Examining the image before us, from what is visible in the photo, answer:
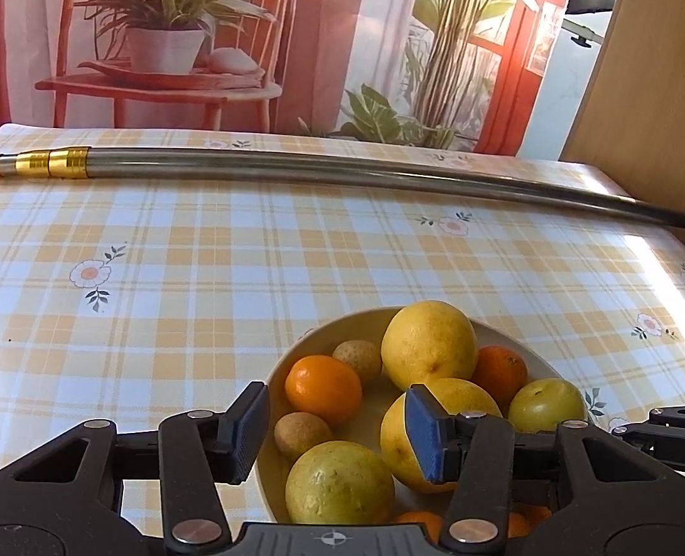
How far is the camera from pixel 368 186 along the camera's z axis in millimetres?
459

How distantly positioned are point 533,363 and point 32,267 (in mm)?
358

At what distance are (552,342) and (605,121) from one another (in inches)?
22.16

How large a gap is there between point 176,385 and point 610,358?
0.324 m

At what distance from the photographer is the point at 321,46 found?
755mm

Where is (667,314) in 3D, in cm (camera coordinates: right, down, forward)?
(33.6, 3.7, 40.0)

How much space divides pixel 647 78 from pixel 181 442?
2.745ft

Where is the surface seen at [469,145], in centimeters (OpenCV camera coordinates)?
(25.4, -26.5, 89.1)

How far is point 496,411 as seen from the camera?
8.15 inches

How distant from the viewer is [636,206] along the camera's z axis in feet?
1.787

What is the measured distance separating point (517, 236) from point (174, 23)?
25.40 inches

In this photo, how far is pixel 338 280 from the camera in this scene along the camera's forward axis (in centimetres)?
34.9

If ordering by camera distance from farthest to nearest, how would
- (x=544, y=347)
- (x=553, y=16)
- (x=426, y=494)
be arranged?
(x=553, y=16)
(x=544, y=347)
(x=426, y=494)

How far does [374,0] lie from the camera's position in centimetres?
70.6

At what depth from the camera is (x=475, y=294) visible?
1.200 ft

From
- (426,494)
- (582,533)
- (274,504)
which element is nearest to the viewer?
(582,533)

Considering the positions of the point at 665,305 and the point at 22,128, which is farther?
the point at 22,128

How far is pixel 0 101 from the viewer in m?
0.678

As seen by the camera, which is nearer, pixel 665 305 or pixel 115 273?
pixel 115 273

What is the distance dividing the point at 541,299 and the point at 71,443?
37.5 cm

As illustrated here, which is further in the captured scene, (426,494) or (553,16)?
(553,16)

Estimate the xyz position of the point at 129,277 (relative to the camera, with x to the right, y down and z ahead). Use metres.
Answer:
(-0.150, -0.001, 0.309)

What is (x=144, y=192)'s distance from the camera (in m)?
0.392
